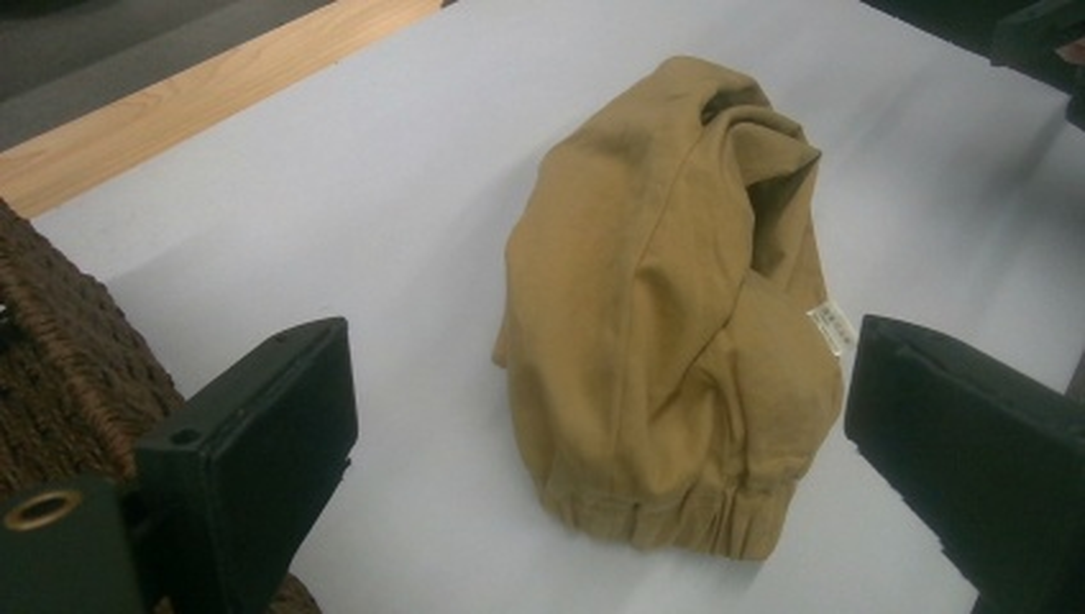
Query: With the gripper opened to 0.079 metres, will the cloth fit between the fingers? Return JSON.
Result: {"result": false}
Query: Camera distance of the cloth (meters)? Return JSON.
Result: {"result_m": 0.205}
Query: how long is the cloth
[meters] Return JSON.
Result: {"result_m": 0.218}
